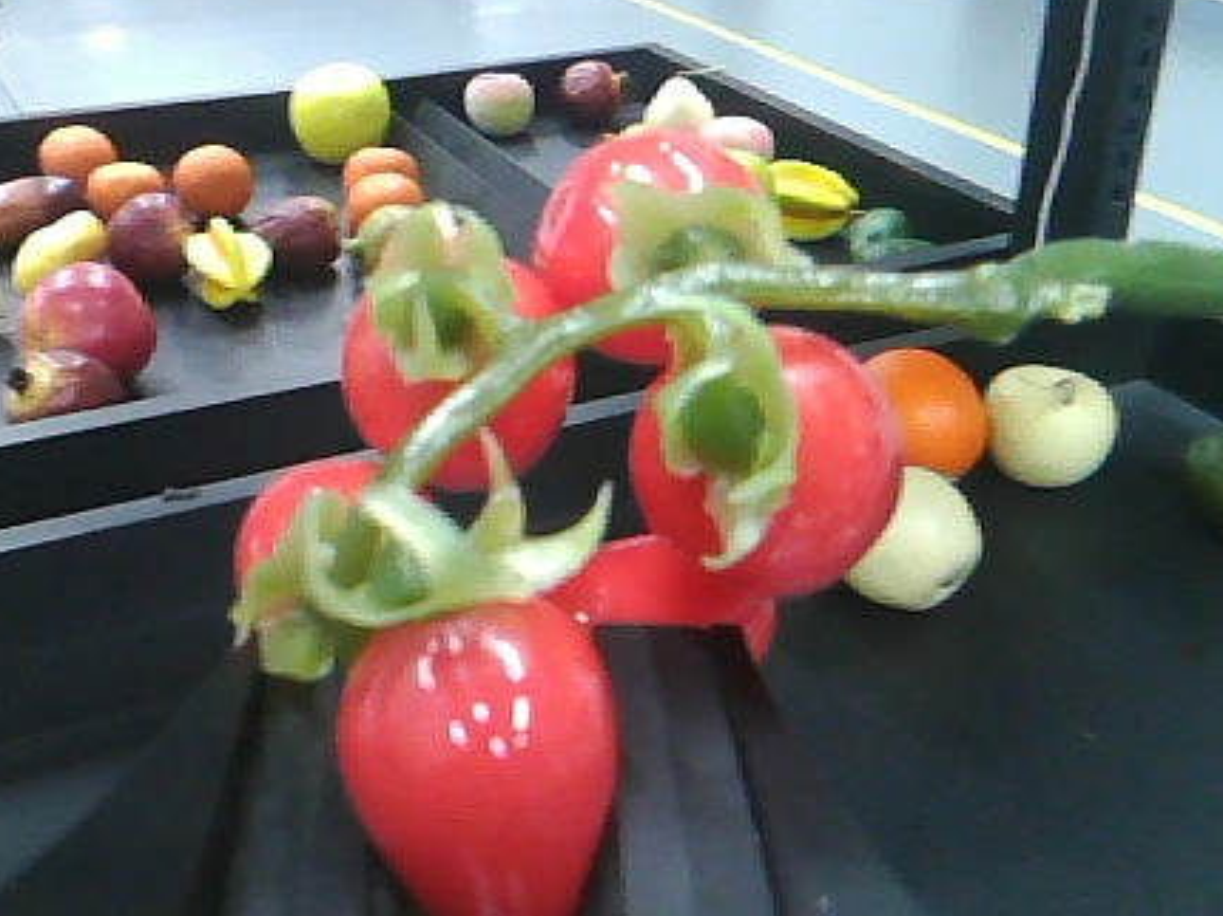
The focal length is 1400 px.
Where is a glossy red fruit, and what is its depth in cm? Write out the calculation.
Position in the image: (479, 743)
Endpoints: (351, 792), (612, 792)
Apparent span = 612 - 351 = 261 px
Real span ≈ 1.7 cm
Depth = focal length * real span / apparent span = 1400 * 1.7 / 261 = 9.1 cm
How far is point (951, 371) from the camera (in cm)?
92.7
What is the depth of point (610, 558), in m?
0.116
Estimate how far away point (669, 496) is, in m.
0.118
